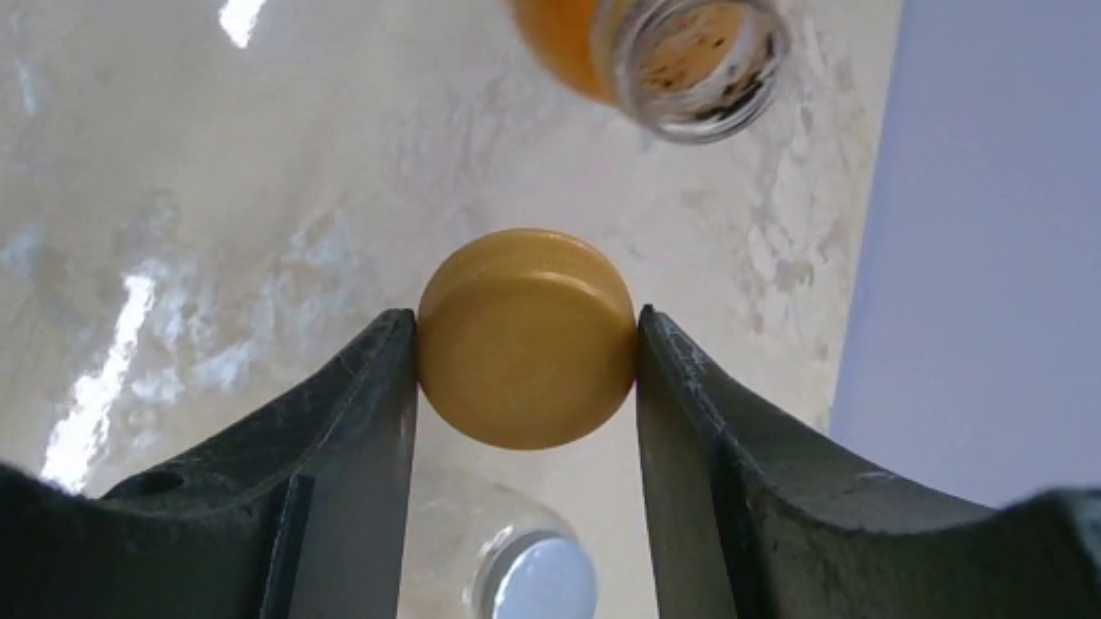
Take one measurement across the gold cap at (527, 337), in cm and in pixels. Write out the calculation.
True size ~ 3.8 cm
Edges: (527, 231), (527, 448)
Size in the image = 448 - 231 = 217 px
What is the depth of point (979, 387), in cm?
58.1
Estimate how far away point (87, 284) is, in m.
0.365
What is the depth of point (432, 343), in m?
0.137
